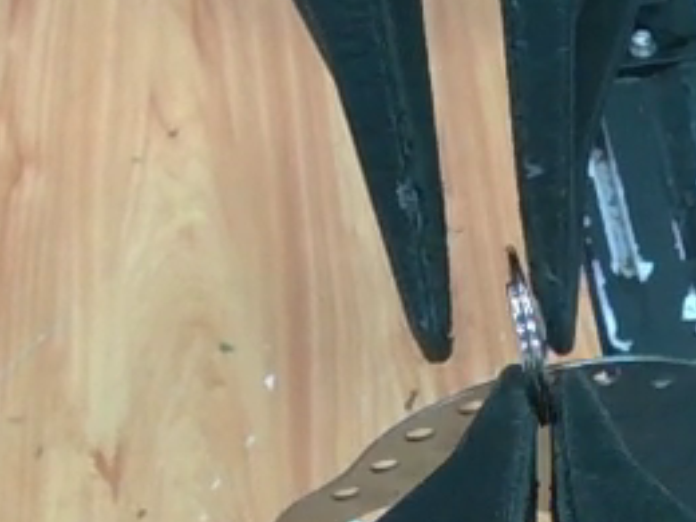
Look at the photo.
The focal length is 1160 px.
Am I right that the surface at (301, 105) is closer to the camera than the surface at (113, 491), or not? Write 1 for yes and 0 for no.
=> 0
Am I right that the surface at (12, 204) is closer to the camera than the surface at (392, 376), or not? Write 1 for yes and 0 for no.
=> 0
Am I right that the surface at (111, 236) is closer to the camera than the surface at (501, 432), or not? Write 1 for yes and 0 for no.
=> 0
